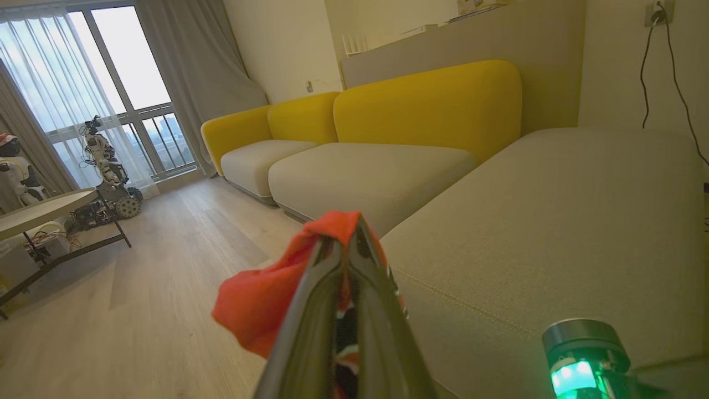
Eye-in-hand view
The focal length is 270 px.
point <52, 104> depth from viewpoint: 8.3 ft
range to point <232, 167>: 7.8 ft
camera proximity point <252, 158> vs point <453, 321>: point <453, 321>
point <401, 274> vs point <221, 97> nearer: point <401, 274>
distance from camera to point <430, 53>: 5.1 ft
